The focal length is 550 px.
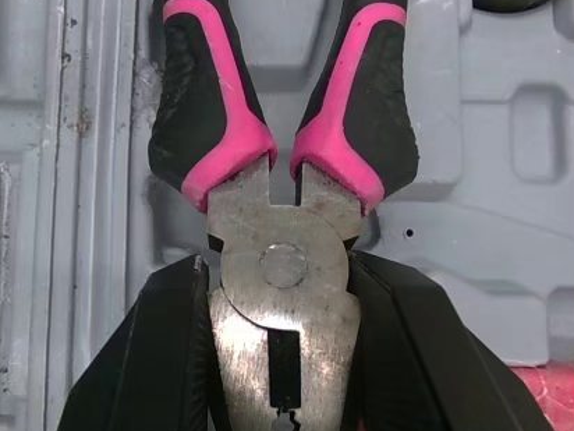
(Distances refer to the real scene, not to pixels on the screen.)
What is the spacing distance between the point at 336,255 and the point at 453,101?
5.3cm

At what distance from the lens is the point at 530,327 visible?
0.376ft

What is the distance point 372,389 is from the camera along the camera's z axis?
0.08 meters

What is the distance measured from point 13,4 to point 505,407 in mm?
122

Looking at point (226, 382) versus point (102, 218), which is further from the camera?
point (102, 218)

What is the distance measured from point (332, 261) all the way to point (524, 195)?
0.06 metres

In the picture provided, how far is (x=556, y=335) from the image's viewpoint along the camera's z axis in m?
0.12

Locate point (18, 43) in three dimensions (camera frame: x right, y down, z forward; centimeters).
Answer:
(-6.0, -3.8, 11.5)

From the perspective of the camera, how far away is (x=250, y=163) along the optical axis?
0.09 metres

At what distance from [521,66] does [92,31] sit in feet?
0.32

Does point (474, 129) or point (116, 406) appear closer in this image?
point (116, 406)

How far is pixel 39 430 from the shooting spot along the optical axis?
0.10 meters

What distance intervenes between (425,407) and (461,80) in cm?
8.4

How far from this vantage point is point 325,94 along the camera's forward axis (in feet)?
0.32

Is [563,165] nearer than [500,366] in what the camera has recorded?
No

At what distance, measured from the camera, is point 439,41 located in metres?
0.12

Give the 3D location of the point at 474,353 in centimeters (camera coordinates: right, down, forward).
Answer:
(2.2, 1.7, 6.7)

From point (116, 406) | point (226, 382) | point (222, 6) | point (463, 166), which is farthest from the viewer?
point (463, 166)

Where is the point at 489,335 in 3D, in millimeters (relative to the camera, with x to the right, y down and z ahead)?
(40, 24, 113)

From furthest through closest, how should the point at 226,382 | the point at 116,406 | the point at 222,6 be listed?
1. the point at 222,6
2. the point at 226,382
3. the point at 116,406

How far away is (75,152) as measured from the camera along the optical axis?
0.11 meters

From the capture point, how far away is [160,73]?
113 mm
